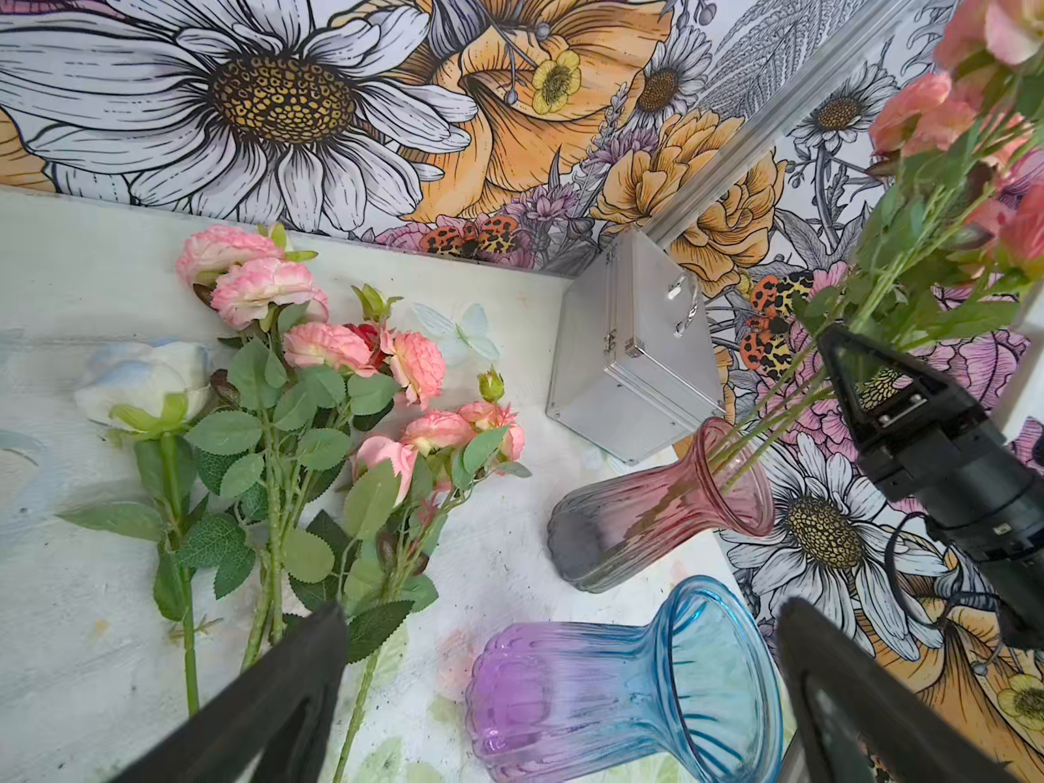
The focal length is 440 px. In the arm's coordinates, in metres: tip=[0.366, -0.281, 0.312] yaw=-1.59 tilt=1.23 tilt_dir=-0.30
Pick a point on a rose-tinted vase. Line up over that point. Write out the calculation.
Rose-tinted vase: pixel (618, 523)
Where the gripper would land: (277, 705)
Offset right in the image ≈ 0.232 m
Offset up in the image ≈ 0.141 m
Image right, in the arm's axes = (cos(yaw), sin(yaw)) = (cos(-1.59), sin(-1.59)) = (-0.019, -1.000)
Image up, in the arm's axes = (-sin(yaw), cos(yaw)) = (1.000, -0.019)
Move = offset right * image right + offset up * image up = 0.232 * (-0.019, -1.000) + 0.141 * (1.000, -0.019) = (0.137, -0.235) m
New position = tip + move = (0.366, -0.281) + (0.137, -0.235) = (0.503, -0.516) m
Length of the move = sqrt(0.137^2 + (-0.235)^2) = 0.272 m
Already lined up (within 0.02 m)? 0.272 >= 0.02, so no
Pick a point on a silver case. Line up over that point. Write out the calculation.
Silver case: pixel (636, 384)
Where the gripper would land: (277, 705)
Offset right in the image ≈ 0.249 m
Offset up in the image ≈ 0.294 m
Image right, in the arm's axes = (cos(yaw), sin(yaw)) = (cos(-1.59), sin(-1.59)) = (-0.019, -1.000)
Image up, in the arm's axes = (-sin(yaw), cos(yaw)) = (1.000, -0.019)
Move = offset right * image right + offset up * image up = 0.249 * (-0.019, -1.000) + 0.294 * (1.000, -0.019) = (0.289, -0.255) m
New position = tip + move = (0.366, -0.281) + (0.289, -0.255) = (0.655, -0.536) m
Length of the move = sqrt(0.289^2 + (-0.255)^2) = 0.385 m
Already lined up (within 0.02 m)? 0.385 >= 0.02, so no
